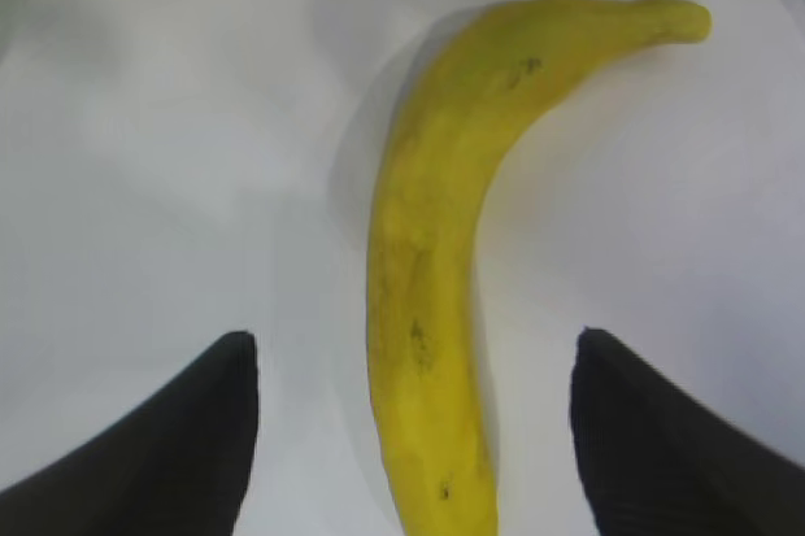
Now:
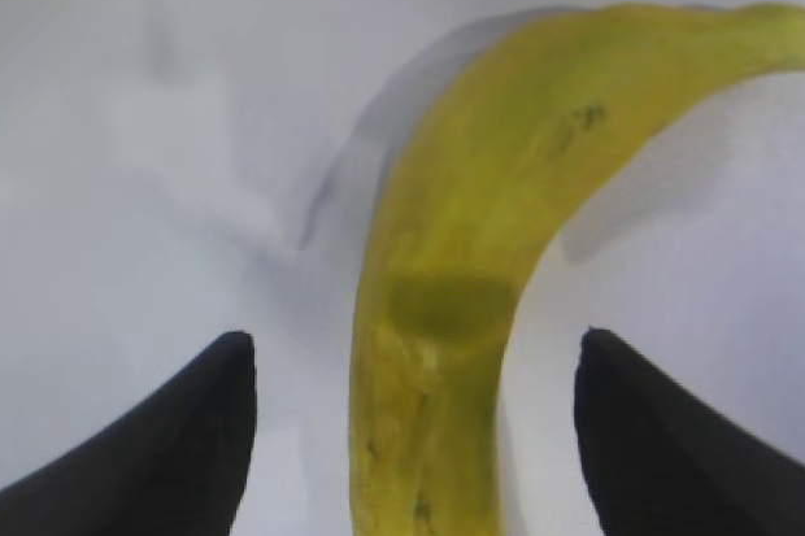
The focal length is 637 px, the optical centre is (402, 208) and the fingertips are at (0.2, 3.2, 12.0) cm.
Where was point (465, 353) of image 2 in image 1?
[448, 221]
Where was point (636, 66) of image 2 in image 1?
[560, 31]
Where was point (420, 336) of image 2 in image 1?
[417, 208]
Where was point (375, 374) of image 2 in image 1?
[386, 229]
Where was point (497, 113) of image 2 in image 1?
[469, 61]
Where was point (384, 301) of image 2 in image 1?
[393, 183]
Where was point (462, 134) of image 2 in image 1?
[447, 75]
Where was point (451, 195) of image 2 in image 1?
[439, 115]
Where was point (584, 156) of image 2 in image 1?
[528, 91]
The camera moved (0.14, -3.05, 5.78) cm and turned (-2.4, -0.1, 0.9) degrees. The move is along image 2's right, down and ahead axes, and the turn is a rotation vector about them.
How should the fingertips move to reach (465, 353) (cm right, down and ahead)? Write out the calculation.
In image 1: (448, 221)
Lens distortion: small
With the camera's turn undone = (448, 221) rotated by (2.4, 0.1, -0.9) degrees = (449, 194)
Parallax in y = 194 - 353 = -159 px
Pixels from centre = 194 - 208 = -14 px
Depth = (focal length × move down - pixels from centre × move ahead) / parallax = (637 × (-3.05) - (-14) × 5.78) / (-159) = (-1942.85 - (-80.92)) / (-159) = -1861.93 / (-159) = 11.7 cm
Right of the camera = (x - centre x) × depth / focal length = (465 - 402) × 11.7 / 637 = 1.2 cm
Down from the camera = (y - centre y) × depth / focal length = (353 - 208) × 11.7 / 637 = 2.7 cm
From the fingertips = (right, down, depth) - fingertips = (1.2, 2.7, 11.7) - (0.2, 3.2, 12.0) = (1.0, -0.5, -0.3) cm
Between the fingers? yes
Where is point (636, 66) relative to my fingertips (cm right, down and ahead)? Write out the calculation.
In image 1: (560, 31)
Lens distortion: small
With the camera's turn undone = (560, 31) rotated by (2.4, 0.1, -0.9) degrees = (560, -1)
Parallax in x = 560 - 636 = -76 px
Pixels from centre = 560 - 402 = 158 px
Depth = (focal length × move right - pixels from centre × move ahead) / parallax = (637 × 0.14 - 158 × 5.78) / (-76) = (89.18 - 913.24) / (-76) = -824.06 / (-76) = 10.8 cm
Right of the camera = (x - centre x) × depth / focal length = (636 - 402) × 10.8 / 637 = 4.0 cm
Down from the camera = (y - centre y) × depth / focal length = (66 - 208) × 10.8 / 637 = -2.4 cm
From the fingertips = (right, down, depth) - fingertips = (4.0, -2.4, 10.8) - (0.2, 3.2, 12.0) = (3.8, -5.6, -1.2) cm
Between the fingers? no
